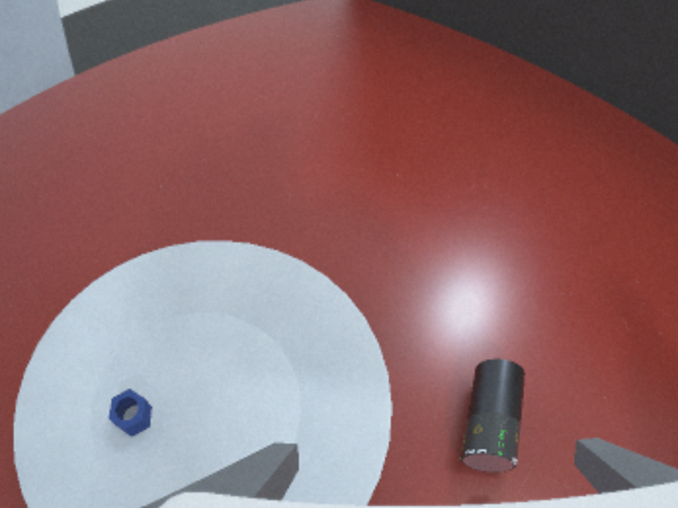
**Question:** Work out how far pixel (182, 71) is from the plate at (206, 383). Round it.
**Answer:** Roughly 16 inches.

**Question:** Work out how far the battery at (495, 417) is from pixel (223, 387). Round it.
**Answer:** Roughly 5 inches.

**Question:** Work out how far the nut at (122, 409) is from pixel (28, 438). Round it.
**Answer:** Roughly 2 inches.

**Question:** Work out how far pixel (618, 215) is from pixel (229, 213). Round it.
**Answer:** Roughly 12 inches.

**Question:** Work out how far pixel (32, 12) is from pixel (434, 77). Round it.
**Answer:** Roughly 44 inches.

**Question:** Depth reading at the nut at (122, 409)? Round it.
**Answer:** It's 8 inches away.

**Question:** Give me the depth of the plate at (206, 383). Round it.
**Answer:** That's 9 inches.

